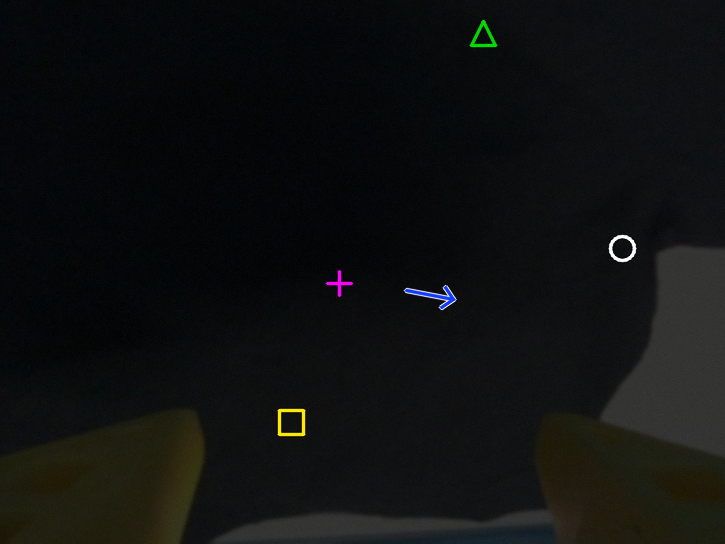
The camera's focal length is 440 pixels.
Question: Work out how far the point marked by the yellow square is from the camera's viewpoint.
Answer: About 0.129 meters.

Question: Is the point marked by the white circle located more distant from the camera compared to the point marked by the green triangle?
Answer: Yes.

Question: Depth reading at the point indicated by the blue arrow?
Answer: About 0.129 meters.

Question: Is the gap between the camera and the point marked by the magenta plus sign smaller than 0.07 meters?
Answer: No.

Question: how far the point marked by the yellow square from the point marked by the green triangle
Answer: About 0.116 meters.

